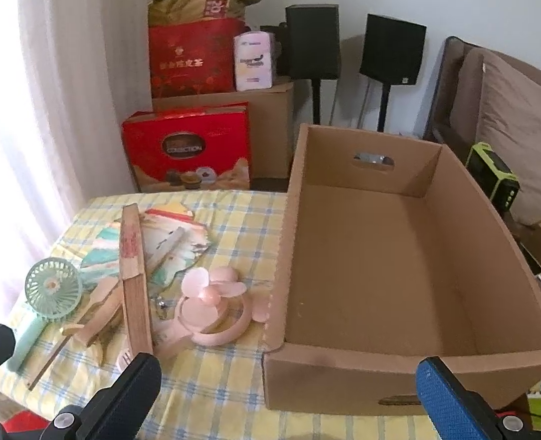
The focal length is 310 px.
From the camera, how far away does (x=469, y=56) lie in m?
0.772

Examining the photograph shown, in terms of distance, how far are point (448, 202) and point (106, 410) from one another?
1.537 ft

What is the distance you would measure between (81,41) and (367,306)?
0.664 meters

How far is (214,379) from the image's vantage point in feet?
0.841

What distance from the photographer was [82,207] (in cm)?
52.4

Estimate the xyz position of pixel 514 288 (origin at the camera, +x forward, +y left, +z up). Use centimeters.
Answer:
(22.3, -23.5, -5.7)

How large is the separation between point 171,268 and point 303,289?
16.9cm

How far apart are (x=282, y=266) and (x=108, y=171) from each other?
56.5cm

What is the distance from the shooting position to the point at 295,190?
0.302 m

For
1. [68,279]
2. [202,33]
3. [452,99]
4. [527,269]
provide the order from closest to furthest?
[527,269]
[68,279]
[202,33]
[452,99]

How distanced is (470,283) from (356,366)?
24.6cm

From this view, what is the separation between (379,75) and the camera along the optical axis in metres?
0.855

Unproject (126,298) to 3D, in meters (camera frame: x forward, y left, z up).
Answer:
(0.310, 0.162, -0.082)

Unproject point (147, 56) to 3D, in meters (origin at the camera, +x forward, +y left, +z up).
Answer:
(0.687, 0.324, 0.444)

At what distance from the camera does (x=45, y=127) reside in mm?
403

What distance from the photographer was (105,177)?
61.1 cm

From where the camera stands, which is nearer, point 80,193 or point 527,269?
point 527,269

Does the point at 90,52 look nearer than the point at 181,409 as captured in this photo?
No

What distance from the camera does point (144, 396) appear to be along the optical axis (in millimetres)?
81

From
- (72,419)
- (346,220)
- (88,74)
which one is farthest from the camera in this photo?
(88,74)

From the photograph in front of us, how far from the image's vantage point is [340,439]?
0.673 feet

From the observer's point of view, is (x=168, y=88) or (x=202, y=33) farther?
(x=168, y=88)

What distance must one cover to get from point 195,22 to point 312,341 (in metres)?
0.767
